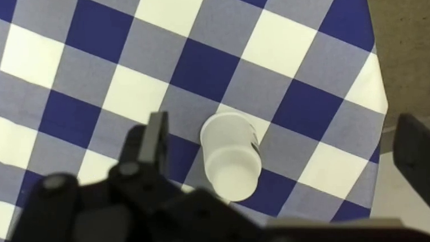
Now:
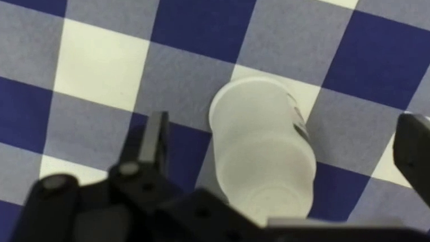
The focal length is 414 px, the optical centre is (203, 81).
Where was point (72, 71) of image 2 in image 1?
[116, 97]
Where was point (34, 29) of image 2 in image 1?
[97, 68]
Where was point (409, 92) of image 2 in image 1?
[322, 130]
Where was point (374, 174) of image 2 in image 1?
[299, 180]
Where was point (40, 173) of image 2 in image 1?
[82, 162]
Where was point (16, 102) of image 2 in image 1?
[75, 112]
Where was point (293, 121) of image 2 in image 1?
[251, 142]
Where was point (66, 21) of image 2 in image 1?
[118, 66]
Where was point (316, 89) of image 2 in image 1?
[268, 123]
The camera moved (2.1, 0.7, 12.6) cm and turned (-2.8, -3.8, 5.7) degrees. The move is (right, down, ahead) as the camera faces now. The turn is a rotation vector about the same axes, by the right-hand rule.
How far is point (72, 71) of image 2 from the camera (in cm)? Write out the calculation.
Match in image 1: (116, 97)
Lens distortion: small
With the camera's turn undone = (116, 97) rotated by (2.8, 3.8, -5.7) degrees = (145, 84)
Parallax in x = 145 − 72 = 73 px
Pixels from centre = 145 − 203 = -58 px
Depth = (focal length × move right − pixels from centre × move ahead) / parallax = (414 × 2.1 − (-58) × 12.6) / 73 = (869.4 − (-730.8)) / 73 = 1600.2 / 73 = 21.9 cm
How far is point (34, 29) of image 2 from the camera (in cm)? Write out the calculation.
Match in image 1: (97, 68)
Lens distortion: small
With the camera's turn undone = (97, 68) rotated by (2.8, 3.8, -5.7) degrees = (124, 57)
Parallax in x = 124 − 34 = 90 px
Pixels from centre = 124 − 203 = -79 px
Depth = (focal length × move right − pixels from centre × move ahead) / parallax = (414 × 2.1 − (-79) × 12.6) / 90 = (869.4 − (-995.4)) / 90 = 1864.8 / 90 = 20.7 cm
